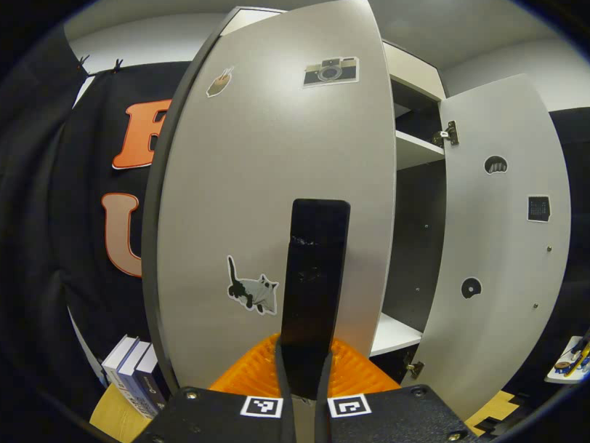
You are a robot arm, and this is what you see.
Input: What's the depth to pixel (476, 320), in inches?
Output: About 11.0 inches.
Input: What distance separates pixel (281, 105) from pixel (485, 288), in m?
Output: roughly 0.423 meters
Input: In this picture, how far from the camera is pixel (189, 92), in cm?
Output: Pixel (189, 92) sits about 22.5 centimeters away.
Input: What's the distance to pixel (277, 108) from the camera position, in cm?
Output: Approximately 17.4 centimeters.
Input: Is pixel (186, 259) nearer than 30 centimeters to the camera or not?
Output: Yes.
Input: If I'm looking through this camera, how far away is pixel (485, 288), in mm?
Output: Maybe 280 millimeters.
